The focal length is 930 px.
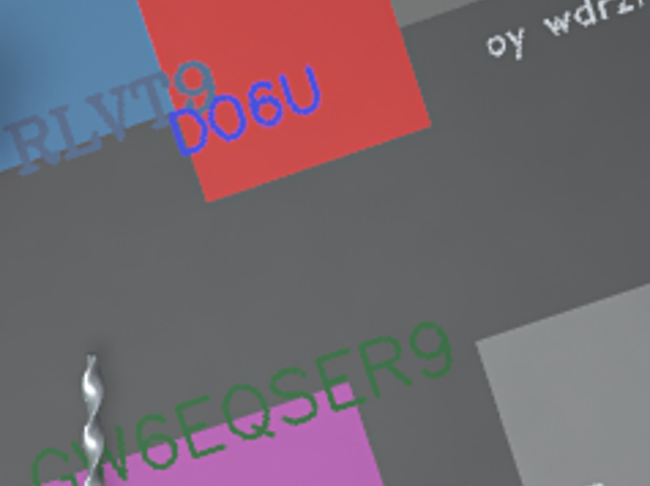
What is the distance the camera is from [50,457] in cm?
27.9

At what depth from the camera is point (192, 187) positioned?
278 millimetres

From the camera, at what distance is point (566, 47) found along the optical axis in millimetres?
278

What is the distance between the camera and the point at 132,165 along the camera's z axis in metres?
0.278
